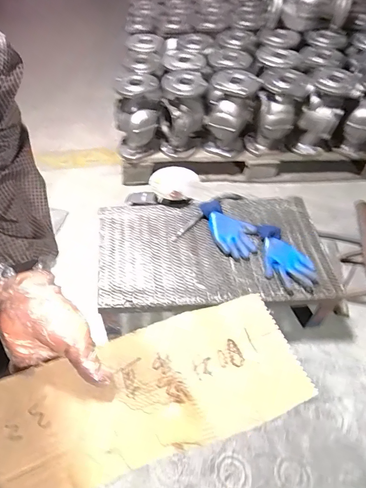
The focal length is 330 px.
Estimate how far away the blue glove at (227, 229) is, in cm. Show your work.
Edge pixels: (199, 207), (257, 249)
Physical span ≈ 22.5 cm
Apparent span = sqrt((257 - 199)^2 + (249 - 207)^2) = 72 px
Distance from the camera = focal length * physical span / apparent span = 330 * 22.5 / 72 = 103.1 cm
